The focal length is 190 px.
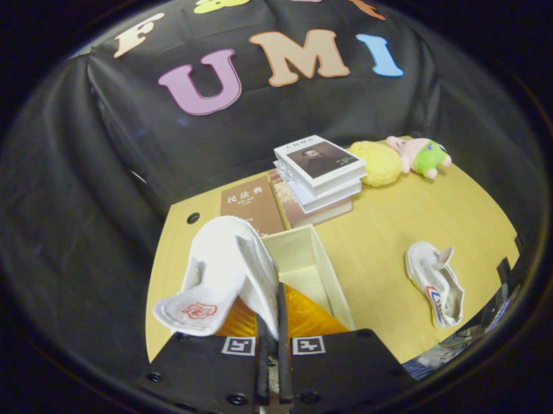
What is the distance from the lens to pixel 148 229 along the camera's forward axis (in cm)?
72.0

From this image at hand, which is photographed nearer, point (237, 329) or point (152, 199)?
point (237, 329)

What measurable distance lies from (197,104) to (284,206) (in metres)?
0.572

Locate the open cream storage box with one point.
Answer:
[330,270]

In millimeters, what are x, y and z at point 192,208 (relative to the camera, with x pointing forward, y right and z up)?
(634, -304, -4)

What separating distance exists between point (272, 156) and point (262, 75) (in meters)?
0.419

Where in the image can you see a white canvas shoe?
[224, 270]

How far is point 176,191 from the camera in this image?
2.753 ft

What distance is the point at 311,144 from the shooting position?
1.882ft

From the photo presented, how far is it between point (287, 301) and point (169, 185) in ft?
2.917

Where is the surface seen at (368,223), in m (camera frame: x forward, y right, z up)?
(0.422, 0.226, -0.044)

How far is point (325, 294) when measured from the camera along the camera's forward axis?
301mm

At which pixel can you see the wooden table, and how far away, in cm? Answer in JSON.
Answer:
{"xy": [390, 224], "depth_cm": 40.0}

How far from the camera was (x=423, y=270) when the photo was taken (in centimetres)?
25.4

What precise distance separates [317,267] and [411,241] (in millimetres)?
241

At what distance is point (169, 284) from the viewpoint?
16.54 inches

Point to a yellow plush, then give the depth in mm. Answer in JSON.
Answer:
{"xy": [379, 163], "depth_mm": 446}

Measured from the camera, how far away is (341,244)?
40.3 cm

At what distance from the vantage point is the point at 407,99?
22.97 inches

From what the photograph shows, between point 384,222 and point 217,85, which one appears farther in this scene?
point 217,85

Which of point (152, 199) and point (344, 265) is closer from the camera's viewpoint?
point (344, 265)
